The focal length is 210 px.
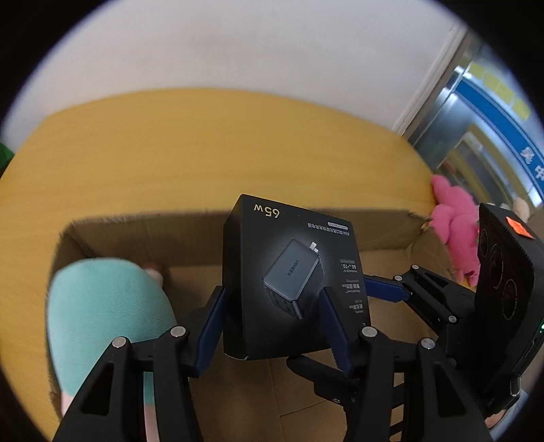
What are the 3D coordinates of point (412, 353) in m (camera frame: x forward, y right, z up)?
(0.063, 0.058, -0.050)

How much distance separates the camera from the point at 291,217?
0.143m

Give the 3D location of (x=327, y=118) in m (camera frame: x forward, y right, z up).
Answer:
(0.521, 0.157, 0.339)

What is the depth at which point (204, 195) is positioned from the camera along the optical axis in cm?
26.3

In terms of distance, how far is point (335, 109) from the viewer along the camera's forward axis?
1.953ft

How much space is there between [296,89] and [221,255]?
57.1 cm

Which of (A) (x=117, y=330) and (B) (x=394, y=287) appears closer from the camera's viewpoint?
(A) (x=117, y=330)

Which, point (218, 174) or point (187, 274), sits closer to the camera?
point (187, 274)

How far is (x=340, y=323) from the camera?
0.085 m

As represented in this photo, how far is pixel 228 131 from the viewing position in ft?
1.162

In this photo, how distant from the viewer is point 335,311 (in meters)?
0.095

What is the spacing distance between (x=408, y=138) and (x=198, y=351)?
99.0 centimetres

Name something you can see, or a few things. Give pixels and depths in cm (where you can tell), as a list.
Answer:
- yellow table [204,150]: 31.1 cm
- teal plush toy [109,316]: 7.7 cm
- open cardboard box [190,238]: 17.4 cm
- pink plush toy [456,224]

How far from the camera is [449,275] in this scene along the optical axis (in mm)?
216

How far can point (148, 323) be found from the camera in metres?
0.096

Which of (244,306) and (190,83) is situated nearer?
(244,306)

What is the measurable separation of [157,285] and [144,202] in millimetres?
161
